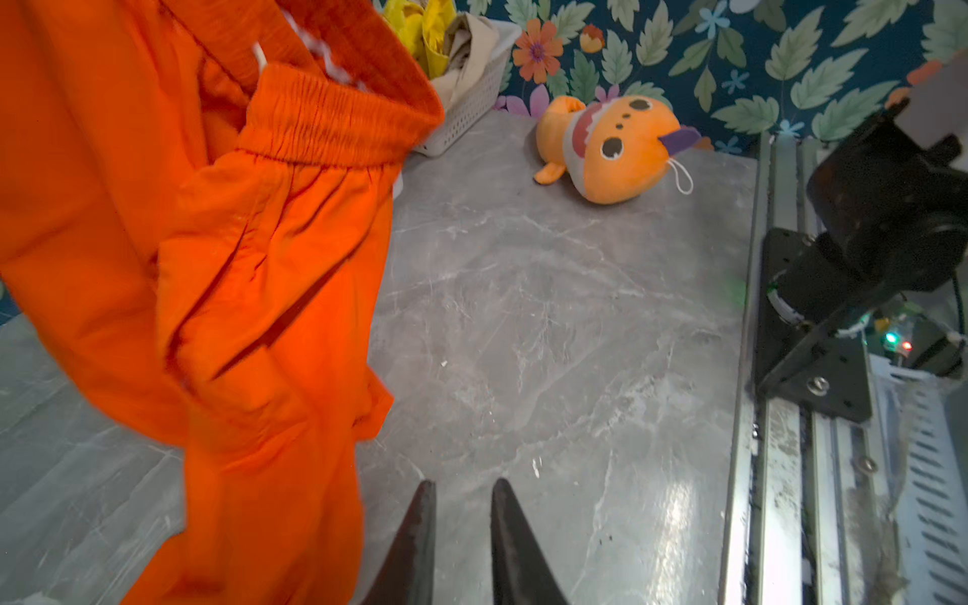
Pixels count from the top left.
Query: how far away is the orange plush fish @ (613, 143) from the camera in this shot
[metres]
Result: 0.369 metres.
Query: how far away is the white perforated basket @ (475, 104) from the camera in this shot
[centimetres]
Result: 52.8 centimetres.
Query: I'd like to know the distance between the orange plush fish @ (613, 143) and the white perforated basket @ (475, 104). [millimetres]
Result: 251 millimetres.
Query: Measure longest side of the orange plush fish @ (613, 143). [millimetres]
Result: 177 millimetres.
